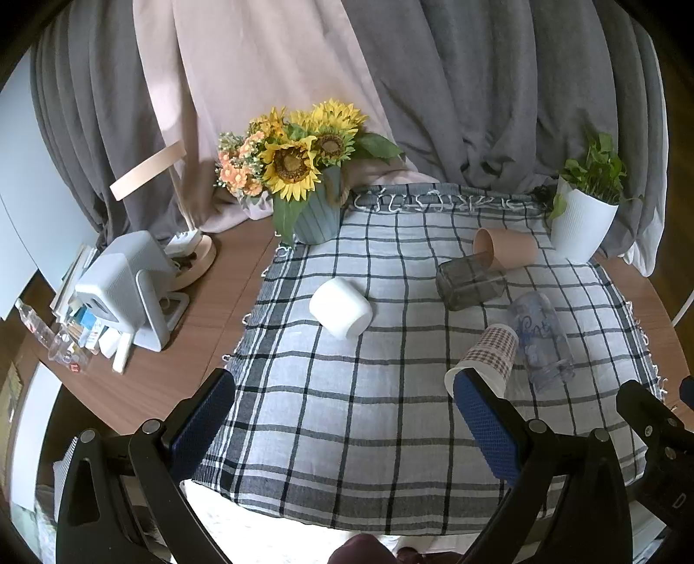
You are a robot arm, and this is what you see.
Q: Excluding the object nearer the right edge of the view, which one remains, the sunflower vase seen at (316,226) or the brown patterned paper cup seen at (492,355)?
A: the sunflower vase
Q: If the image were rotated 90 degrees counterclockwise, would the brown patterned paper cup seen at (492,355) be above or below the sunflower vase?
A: above
